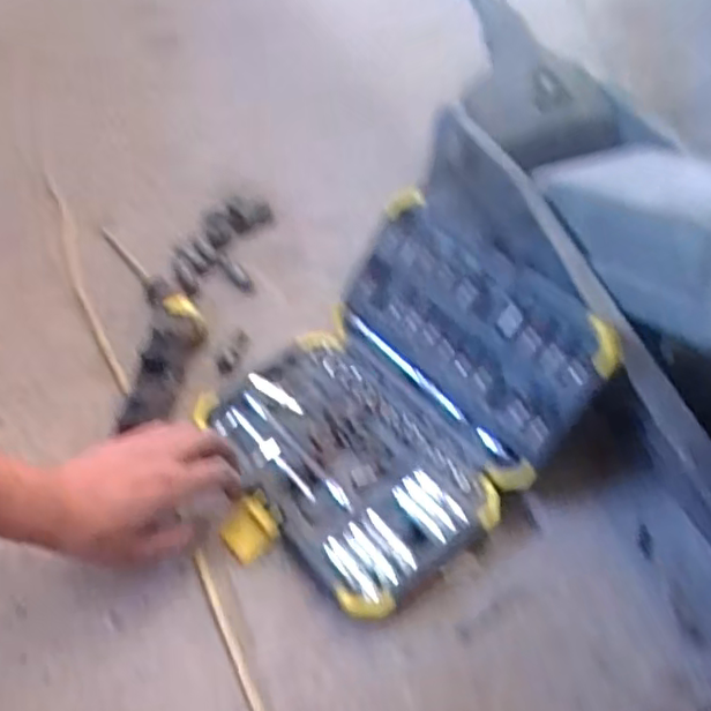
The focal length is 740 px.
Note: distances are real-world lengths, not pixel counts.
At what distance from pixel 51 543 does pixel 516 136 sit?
554mm

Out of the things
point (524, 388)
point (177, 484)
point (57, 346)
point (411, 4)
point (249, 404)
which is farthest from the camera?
point (411, 4)

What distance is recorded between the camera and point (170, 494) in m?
0.520

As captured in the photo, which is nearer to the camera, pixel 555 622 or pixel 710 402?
pixel 555 622

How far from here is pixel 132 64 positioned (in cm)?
105.7

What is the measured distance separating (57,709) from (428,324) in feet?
1.337

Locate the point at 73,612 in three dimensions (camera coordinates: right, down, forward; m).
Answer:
(-0.215, 0.195, 0.566)

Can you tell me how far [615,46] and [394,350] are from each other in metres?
0.925

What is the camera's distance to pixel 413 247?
65.8cm

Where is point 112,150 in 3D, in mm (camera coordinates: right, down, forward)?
(-363, -306, 1112)

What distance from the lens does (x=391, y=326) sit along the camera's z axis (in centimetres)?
67.1

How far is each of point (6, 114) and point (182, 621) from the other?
3.166 ft

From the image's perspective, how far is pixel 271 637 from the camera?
0.556m

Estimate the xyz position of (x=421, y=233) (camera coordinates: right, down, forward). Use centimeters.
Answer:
(5.8, -10.7, 65.1)

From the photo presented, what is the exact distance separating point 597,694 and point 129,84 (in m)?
0.963

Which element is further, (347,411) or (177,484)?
(347,411)

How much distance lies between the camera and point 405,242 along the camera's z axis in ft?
2.173

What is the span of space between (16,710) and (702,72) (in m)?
1.397

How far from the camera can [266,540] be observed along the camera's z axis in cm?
58.6

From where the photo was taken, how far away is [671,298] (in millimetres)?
549

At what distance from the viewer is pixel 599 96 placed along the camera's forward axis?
746 millimetres

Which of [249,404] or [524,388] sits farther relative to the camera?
[249,404]

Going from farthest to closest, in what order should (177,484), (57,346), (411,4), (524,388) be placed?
(411,4) > (57,346) > (524,388) > (177,484)
